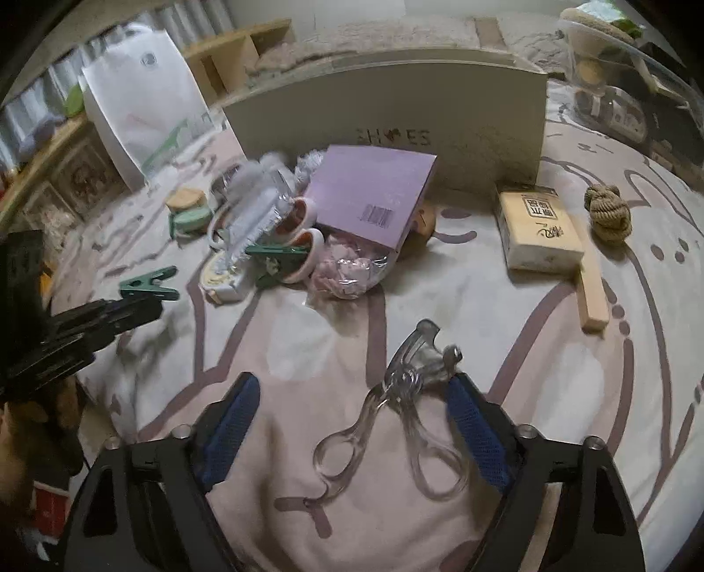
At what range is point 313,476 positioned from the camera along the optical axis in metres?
0.112

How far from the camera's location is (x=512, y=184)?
17.0 centimetres

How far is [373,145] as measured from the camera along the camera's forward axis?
0.205 m

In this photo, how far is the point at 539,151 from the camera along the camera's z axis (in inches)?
5.66

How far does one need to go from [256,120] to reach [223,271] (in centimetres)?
16.2

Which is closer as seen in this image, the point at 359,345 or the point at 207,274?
the point at 359,345

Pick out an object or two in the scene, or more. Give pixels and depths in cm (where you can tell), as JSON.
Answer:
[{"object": "yellow packet", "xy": [539, 229], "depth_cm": 13.9}, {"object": "wooden stick", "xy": [592, 286]}, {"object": "clear plastic eyelash curler", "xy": [407, 387]}, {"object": "rope knot", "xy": [607, 214]}]

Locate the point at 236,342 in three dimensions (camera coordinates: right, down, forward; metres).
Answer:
(-0.080, 0.027, 0.170)

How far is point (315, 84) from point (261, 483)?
0.923 feet

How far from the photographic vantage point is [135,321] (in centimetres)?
14.7

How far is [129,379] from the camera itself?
0.558ft

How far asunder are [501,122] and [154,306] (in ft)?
0.931

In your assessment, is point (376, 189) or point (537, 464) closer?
point (537, 464)

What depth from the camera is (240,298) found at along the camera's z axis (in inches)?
7.64

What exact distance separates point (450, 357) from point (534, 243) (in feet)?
0.288

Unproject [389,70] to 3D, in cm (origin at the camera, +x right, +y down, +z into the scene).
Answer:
(2.5, -16.7, 14.1)

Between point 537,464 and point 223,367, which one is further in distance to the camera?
point 223,367

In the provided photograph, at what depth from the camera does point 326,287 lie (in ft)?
0.528
